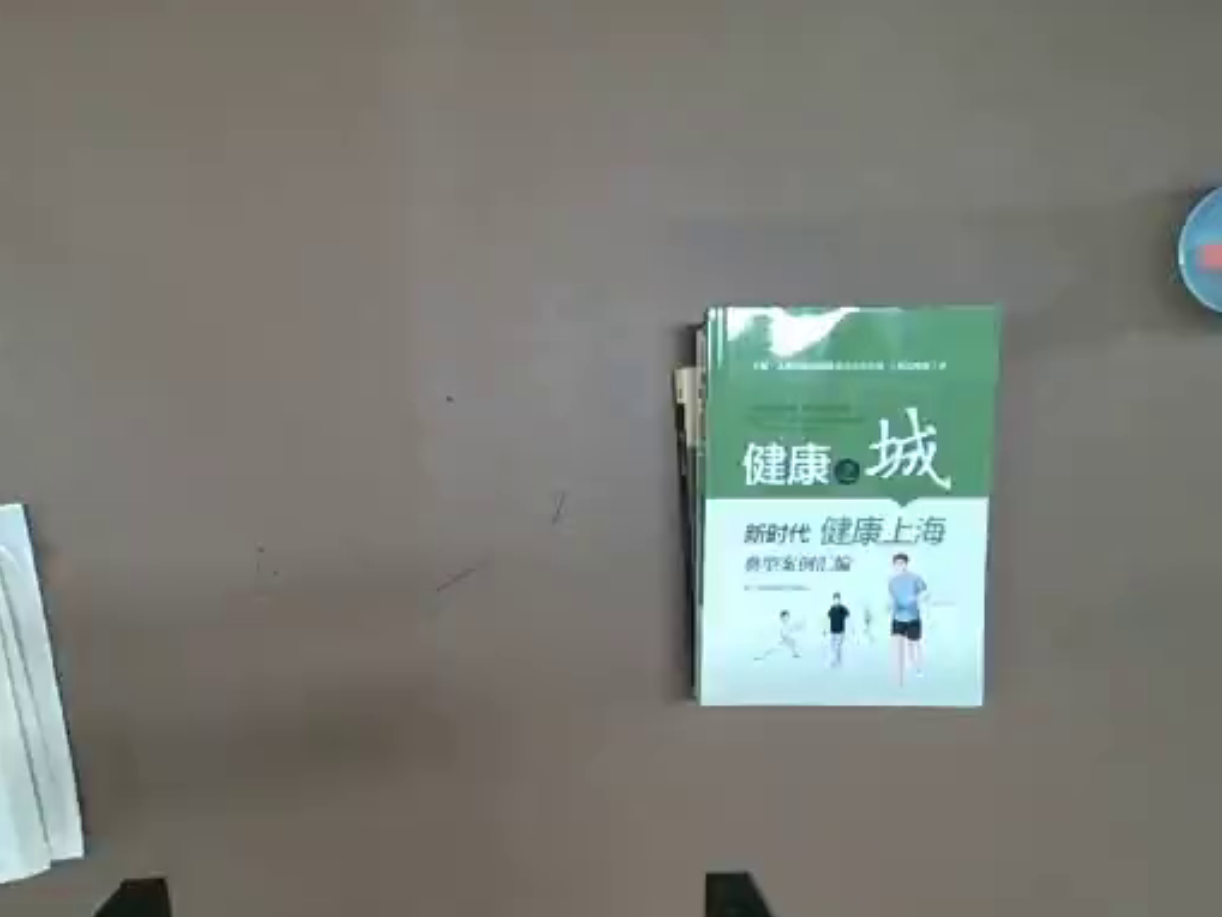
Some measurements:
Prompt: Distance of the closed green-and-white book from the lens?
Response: 55.7 cm

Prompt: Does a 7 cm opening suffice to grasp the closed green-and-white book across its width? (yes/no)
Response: no

